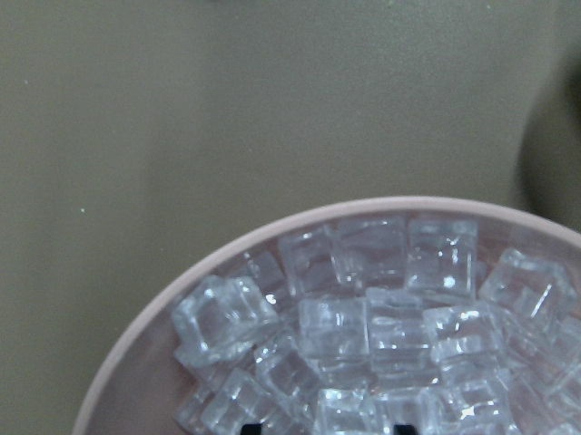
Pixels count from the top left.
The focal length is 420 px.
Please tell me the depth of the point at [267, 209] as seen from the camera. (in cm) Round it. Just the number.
21
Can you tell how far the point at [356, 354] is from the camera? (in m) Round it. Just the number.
0.15
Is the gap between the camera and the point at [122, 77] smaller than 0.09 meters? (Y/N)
N.
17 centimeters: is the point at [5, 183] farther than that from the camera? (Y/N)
Y.
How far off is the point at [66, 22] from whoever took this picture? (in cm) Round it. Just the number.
20
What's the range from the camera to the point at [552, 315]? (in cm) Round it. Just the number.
14
